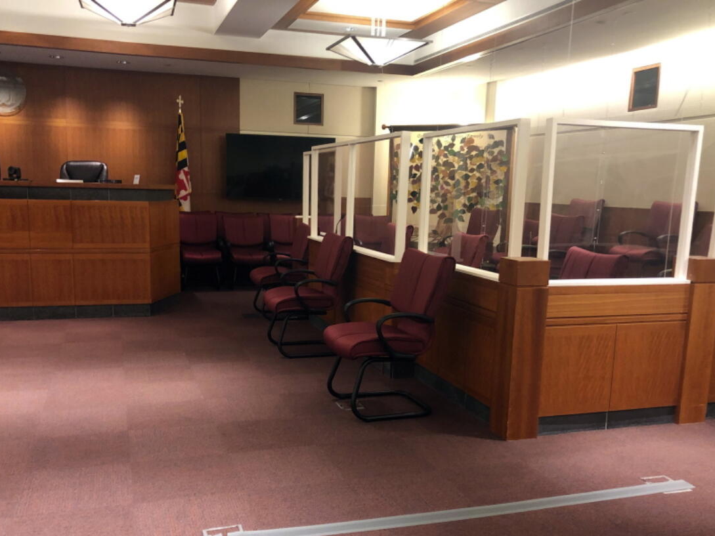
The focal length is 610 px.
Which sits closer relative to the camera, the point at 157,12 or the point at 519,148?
the point at 519,148

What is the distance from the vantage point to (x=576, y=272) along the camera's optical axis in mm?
4034

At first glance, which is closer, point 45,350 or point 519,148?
point 519,148

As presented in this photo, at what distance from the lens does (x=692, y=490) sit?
295cm

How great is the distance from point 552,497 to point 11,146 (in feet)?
29.0

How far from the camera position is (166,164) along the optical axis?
31.0 ft

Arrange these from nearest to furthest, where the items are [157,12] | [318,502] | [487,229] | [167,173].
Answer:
1. [318,502]
2. [487,229]
3. [157,12]
4. [167,173]

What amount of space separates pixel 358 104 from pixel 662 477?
813 cm

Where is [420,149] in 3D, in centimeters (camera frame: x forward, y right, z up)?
(494, 51, 96)

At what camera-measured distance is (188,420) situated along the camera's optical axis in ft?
12.0

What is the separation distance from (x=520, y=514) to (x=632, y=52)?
6.07 meters

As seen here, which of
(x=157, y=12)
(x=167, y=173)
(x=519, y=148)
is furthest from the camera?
(x=167, y=173)

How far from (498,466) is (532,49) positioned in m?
6.06

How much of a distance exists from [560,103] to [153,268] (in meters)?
5.49

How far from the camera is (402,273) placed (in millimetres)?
4124

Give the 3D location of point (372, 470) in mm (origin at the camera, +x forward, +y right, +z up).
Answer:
(3065, 76, -1025)

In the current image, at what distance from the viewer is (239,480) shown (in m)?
2.91

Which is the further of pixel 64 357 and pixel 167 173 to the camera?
pixel 167 173

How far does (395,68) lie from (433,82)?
3.21ft

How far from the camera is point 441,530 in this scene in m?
2.55

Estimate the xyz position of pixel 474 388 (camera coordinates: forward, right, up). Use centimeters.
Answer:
(382, 73, -75)

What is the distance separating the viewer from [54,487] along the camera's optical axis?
2798mm

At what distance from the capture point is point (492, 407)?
11.7 feet
